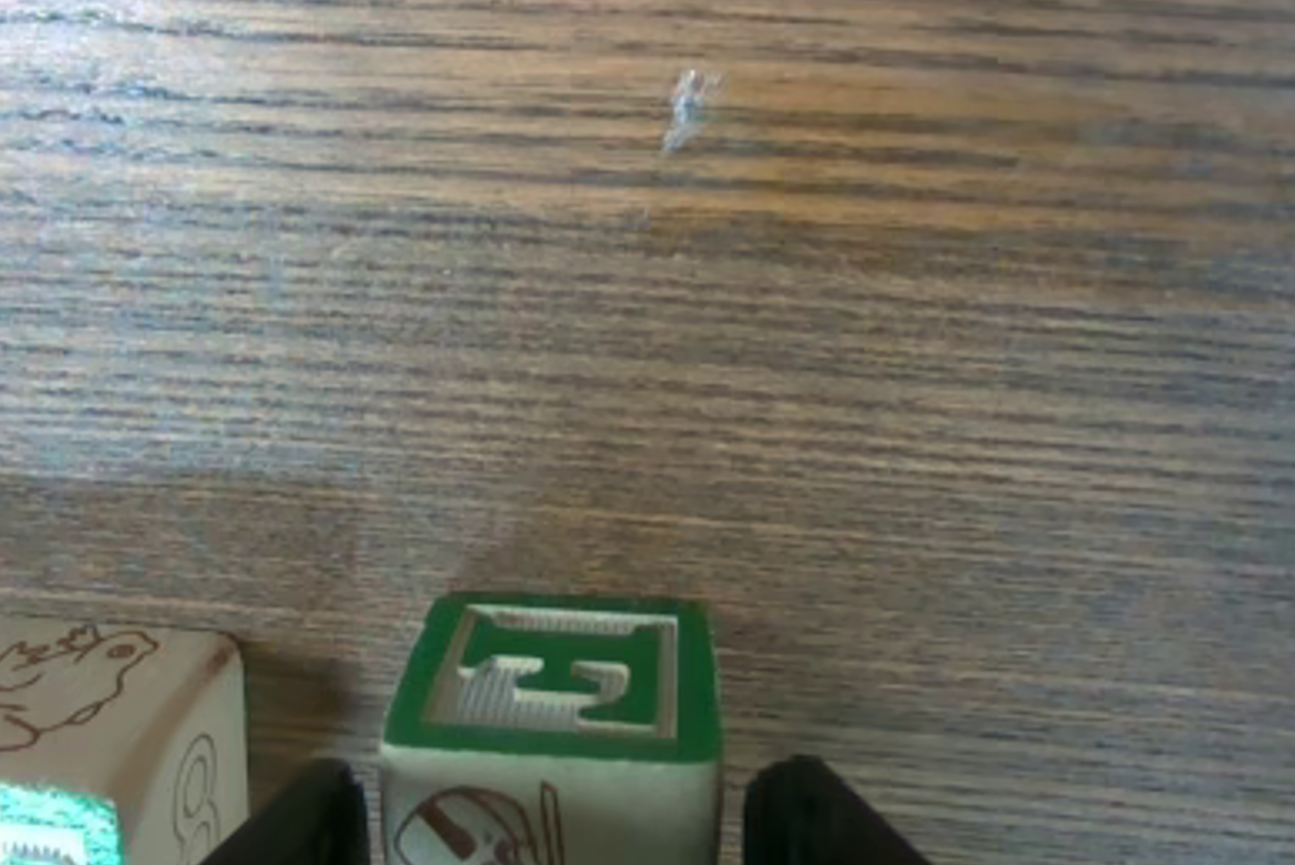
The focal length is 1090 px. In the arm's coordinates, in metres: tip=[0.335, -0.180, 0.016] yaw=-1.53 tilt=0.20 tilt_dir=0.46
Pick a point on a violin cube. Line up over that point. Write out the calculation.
Violin cube: pixel (552, 726)
Going straight down, the gripper lands at: (565, 817)
Offset right in the image ≈ -0.002 m
Offset up in the image ≈ 0.011 m
Image right, in the arm's axes = (cos(yaw), sin(yaw)) = (cos(-1.53), sin(-1.53)) = (0.041, -0.999)
Image up, in the arm's axes = (-sin(yaw), cos(yaw)) = (0.999, 0.041)
Move = offset right × image right + offset up × image up = -0.002 × (0.041, -0.999) + 0.011 × (0.999, 0.041) = (0.011, 0.002) m
New position = tip + move = (0.335, -0.180) + (0.011, 0.002) = (0.346, -0.178) m
Distance to move = √(0.011² + 0.002²) = 0.011 m
Lined up already (within 0.02 m)? 0.011 < 0.02, so yes
